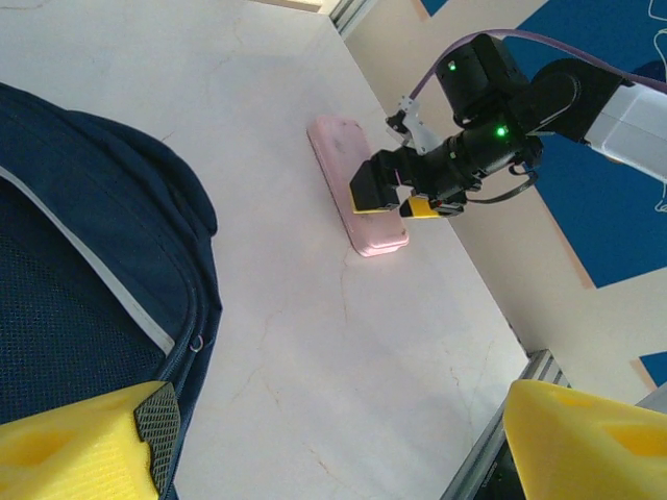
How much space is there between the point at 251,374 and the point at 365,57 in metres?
0.660

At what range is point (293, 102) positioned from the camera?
22.84 inches

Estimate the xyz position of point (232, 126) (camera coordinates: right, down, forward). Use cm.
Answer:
(-12.1, -14.7, 49.0)

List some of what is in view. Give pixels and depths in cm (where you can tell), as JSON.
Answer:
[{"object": "table there", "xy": [281, 292], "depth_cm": 43.5}, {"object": "bag", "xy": [94, 260]}]

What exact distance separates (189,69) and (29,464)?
0.505m

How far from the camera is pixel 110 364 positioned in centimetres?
26.5

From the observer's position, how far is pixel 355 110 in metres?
0.670

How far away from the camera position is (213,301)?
1.057ft

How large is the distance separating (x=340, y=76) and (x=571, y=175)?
1.322ft

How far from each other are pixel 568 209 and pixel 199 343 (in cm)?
60.7

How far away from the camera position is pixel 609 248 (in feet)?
2.069

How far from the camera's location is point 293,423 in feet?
1.250

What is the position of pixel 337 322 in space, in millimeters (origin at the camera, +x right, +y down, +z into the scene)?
(3, 83, 464)

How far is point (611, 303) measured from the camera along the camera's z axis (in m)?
0.652

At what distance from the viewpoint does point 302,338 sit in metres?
0.427

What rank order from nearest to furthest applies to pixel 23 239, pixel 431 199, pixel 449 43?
pixel 23 239, pixel 431 199, pixel 449 43

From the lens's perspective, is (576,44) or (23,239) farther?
(576,44)

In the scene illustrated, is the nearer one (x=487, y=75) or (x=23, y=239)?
(x=23, y=239)
